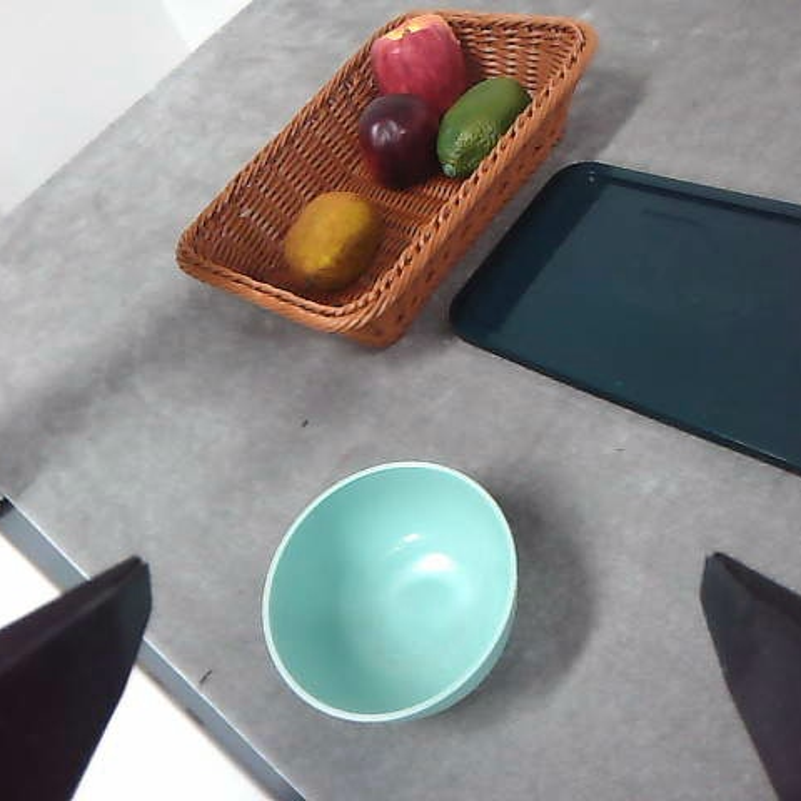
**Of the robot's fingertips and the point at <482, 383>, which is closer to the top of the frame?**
the point at <482, 383>

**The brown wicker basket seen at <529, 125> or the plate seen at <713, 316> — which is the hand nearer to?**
the plate

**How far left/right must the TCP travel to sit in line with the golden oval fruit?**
6.0 centimetres to the left

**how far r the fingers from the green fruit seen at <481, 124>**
roughly 43.2 centimetres

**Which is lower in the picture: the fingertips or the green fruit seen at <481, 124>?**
the fingertips

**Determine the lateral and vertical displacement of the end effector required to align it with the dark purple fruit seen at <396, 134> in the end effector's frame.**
2.0 centimetres to the left, 5.4 centimetres up

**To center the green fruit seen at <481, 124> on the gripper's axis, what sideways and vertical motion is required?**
3.7 centimetres to the right, 6.1 centimetres up

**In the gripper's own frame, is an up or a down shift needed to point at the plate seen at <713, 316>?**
down

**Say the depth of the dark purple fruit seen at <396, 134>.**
roughly 51.6 centimetres

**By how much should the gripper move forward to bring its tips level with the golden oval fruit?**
roughly 38.9 centimetres

